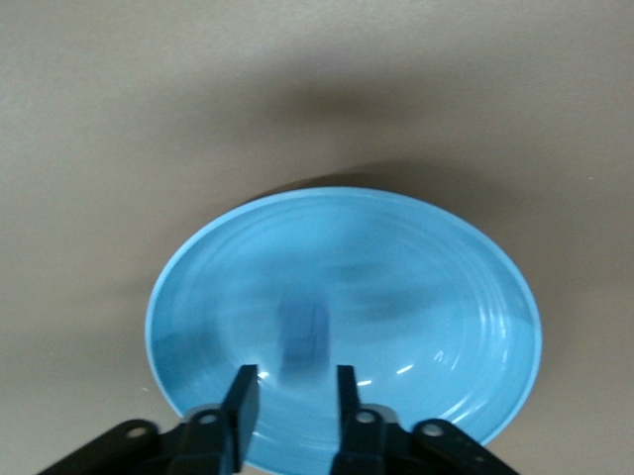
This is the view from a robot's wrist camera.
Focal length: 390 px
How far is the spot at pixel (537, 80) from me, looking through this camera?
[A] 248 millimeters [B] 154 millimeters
B
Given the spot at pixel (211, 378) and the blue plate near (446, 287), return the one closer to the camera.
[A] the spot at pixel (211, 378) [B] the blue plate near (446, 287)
B
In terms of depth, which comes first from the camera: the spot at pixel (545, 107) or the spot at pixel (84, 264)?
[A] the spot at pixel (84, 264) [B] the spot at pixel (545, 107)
B
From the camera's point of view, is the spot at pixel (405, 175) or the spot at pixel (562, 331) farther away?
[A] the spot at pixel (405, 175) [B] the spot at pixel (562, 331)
B
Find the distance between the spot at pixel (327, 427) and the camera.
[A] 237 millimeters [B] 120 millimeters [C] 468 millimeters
A
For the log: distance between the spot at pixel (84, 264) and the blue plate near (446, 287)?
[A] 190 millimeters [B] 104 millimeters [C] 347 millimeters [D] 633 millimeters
A
